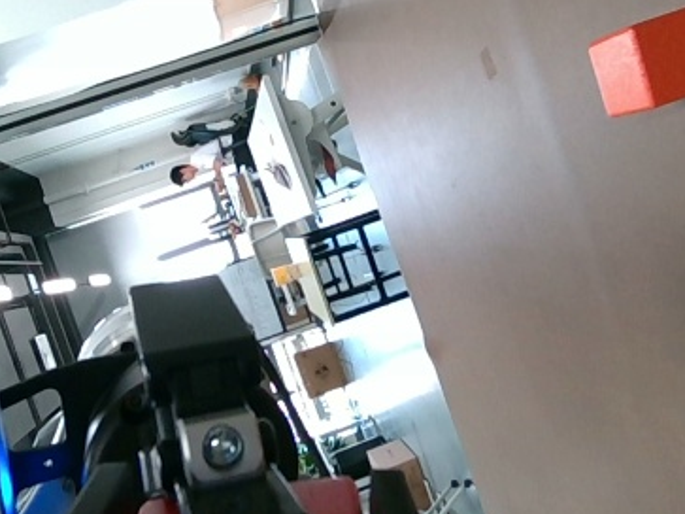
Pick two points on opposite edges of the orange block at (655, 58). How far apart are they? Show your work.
Actual size ~ 4.9 cm
Edges: (643, 20), (669, 101)
Size in pixels = sqrt((669 - 643)**2 + (101 - 20)**2) = 85 px
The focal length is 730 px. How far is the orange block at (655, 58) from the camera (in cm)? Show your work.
Distance = focal length * actual size / size in pixels = 730 * 4.9 / 85 = 42.1 cm
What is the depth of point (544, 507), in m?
1.047
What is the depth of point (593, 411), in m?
0.768
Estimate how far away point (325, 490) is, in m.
0.163
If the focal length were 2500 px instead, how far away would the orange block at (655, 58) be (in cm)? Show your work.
Distance = focal length * actual size / size in pixels = 2500 * 4.9 / 85 = 144.1 cm
